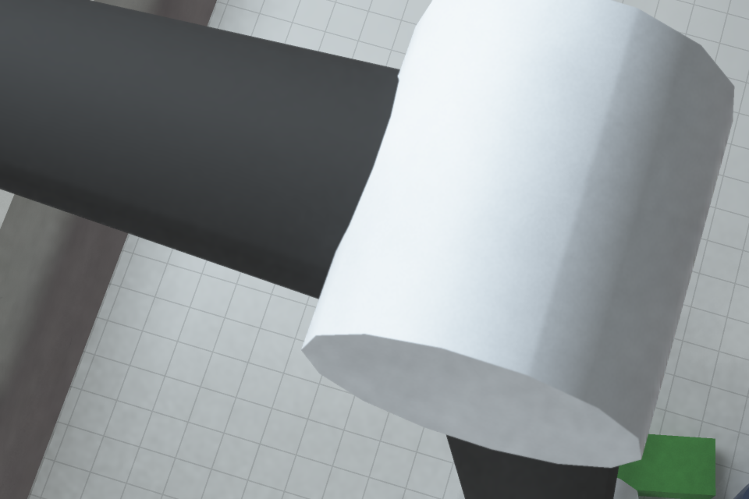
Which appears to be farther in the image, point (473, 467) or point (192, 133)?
point (473, 467)

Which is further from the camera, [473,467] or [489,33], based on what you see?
[473,467]

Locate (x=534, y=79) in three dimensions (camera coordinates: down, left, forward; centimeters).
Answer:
(-4.3, -4.0, 37.0)

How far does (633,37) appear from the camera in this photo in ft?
1.23

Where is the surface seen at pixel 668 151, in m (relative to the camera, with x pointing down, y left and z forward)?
(-0.025, -0.074, 0.373)

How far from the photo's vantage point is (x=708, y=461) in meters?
1.03

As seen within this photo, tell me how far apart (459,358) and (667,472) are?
71.4 centimetres

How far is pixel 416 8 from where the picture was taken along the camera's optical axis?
3.835ft

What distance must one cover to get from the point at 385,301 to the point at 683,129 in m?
0.09

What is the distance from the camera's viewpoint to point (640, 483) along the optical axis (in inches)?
40.38

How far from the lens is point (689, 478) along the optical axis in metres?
1.03

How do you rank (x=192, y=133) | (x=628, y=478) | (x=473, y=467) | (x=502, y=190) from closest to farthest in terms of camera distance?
1. (x=502, y=190)
2. (x=192, y=133)
3. (x=473, y=467)
4. (x=628, y=478)

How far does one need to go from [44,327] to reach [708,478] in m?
0.50

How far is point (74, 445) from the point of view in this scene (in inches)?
41.55

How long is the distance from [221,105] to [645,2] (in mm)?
803

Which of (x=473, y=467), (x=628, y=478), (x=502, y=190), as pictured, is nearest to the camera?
(x=502, y=190)

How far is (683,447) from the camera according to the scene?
1.03 m

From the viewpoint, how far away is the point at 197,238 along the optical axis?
44.2cm

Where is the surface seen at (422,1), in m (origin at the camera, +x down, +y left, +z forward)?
(-0.197, -0.038, 1.171)

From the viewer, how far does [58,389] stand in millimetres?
1212

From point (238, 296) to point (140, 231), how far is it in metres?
0.63

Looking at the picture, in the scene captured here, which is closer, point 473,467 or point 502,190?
point 502,190

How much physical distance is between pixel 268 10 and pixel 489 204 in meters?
0.84
